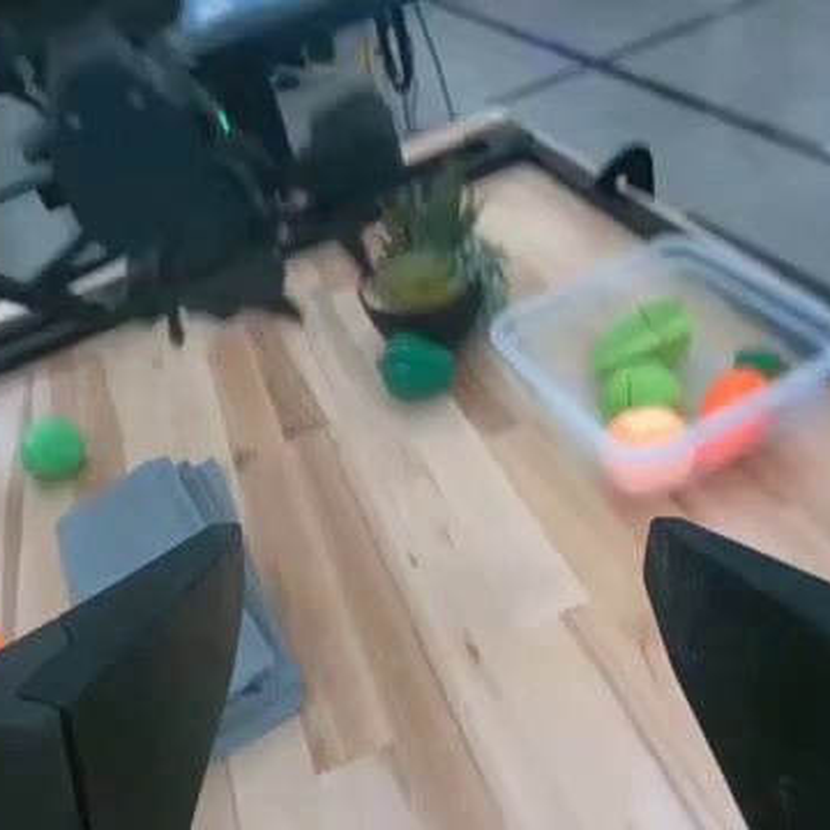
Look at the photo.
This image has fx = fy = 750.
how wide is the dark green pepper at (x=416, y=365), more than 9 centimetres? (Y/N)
N
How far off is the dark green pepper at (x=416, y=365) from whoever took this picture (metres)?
0.565 metres.
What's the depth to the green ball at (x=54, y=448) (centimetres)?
It's 61.2 centimetres away.
